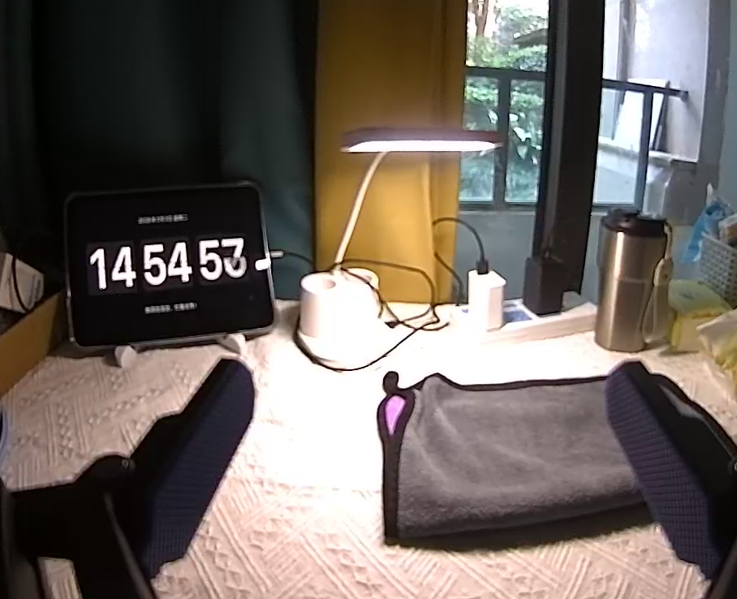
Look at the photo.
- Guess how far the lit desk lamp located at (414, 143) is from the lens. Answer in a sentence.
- It's 396 mm away.
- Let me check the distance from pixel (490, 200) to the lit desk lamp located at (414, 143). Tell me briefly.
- Just about 1935 mm.
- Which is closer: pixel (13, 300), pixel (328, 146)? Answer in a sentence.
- I'd say pixel (13, 300).
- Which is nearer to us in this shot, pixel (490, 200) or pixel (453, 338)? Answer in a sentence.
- The closer one is pixel (453, 338).
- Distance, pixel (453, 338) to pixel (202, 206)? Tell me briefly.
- Just about 340 mm.
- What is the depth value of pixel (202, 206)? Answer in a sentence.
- Pixel (202, 206) sits about 569 mm away.
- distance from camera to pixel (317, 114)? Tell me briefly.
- Roughly 539 mm from the viewpoint.
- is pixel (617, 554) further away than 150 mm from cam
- yes
